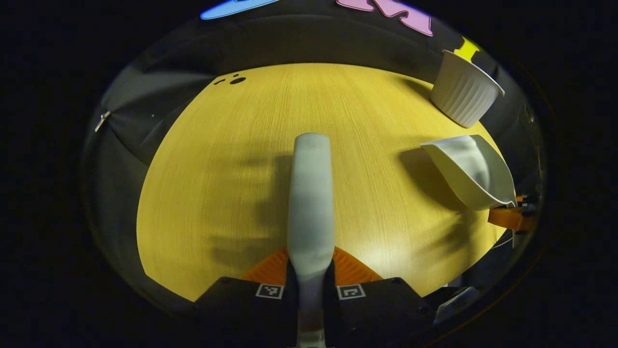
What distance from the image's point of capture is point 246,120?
10.56 inches

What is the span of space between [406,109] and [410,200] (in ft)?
0.890

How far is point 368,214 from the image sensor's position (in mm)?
181

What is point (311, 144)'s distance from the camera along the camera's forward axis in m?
0.148

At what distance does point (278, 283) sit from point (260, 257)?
94 mm

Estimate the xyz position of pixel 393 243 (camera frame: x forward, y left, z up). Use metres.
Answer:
(0.160, -0.109, -0.097)

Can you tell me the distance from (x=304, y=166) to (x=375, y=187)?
0.119 metres

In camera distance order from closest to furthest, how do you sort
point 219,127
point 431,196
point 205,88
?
point 431,196 → point 219,127 → point 205,88

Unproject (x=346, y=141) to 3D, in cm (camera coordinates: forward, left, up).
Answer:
(23.9, -6.1, 6.4)

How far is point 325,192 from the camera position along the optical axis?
0.124 meters

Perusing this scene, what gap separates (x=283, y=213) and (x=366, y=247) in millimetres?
113

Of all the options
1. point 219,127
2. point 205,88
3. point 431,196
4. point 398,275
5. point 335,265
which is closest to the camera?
point 335,265

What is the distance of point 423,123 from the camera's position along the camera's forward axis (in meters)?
0.275

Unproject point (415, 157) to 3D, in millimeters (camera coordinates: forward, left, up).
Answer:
(226, -190, 39)

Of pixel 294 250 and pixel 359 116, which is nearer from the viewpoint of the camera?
pixel 294 250

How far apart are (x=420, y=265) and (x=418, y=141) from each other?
0.824 feet

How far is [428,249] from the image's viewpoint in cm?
14.9

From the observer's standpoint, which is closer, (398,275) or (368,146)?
(398,275)

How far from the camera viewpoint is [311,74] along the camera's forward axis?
0.378m

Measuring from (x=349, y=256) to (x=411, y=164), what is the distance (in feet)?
0.667

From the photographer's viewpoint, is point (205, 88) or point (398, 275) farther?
point (205, 88)

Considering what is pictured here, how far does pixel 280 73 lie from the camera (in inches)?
15.19

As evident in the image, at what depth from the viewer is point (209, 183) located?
202mm
